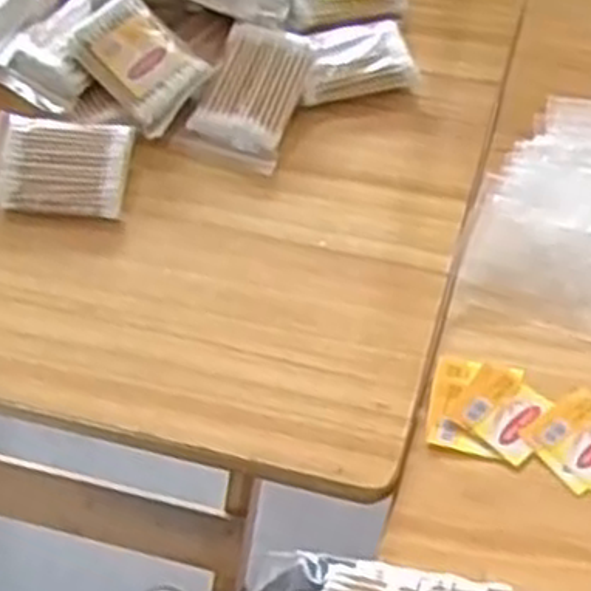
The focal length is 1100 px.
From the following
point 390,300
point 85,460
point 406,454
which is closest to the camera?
point 406,454

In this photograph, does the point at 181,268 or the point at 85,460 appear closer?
the point at 181,268

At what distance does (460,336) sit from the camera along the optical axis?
586 mm

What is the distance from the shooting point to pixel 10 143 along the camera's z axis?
646mm

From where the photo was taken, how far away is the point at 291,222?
64.0 centimetres

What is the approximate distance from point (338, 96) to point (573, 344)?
8.52 inches

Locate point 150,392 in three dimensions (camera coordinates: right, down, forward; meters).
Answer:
(-0.076, 0.051, 0.570)

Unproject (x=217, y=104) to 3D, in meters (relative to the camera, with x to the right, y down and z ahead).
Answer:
(-0.047, -0.114, 0.666)

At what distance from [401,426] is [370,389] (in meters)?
0.03

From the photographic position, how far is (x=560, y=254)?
0.61 m

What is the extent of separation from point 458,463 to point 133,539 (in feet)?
1.82

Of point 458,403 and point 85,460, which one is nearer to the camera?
point 458,403

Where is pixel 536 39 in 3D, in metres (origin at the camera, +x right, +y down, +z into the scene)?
(0.150, -0.160, 0.711)

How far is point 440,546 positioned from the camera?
51.8 cm

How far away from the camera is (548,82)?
68.4 centimetres

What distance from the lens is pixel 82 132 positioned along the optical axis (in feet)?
2.13

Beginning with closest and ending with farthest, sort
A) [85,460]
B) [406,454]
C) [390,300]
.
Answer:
[406,454]
[390,300]
[85,460]

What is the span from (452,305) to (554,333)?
55 mm

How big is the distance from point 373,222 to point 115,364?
0.17 m

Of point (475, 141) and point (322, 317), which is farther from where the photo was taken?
point (475, 141)

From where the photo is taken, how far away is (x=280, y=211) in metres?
0.64

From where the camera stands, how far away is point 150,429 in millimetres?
561

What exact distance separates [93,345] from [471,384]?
0.656 feet
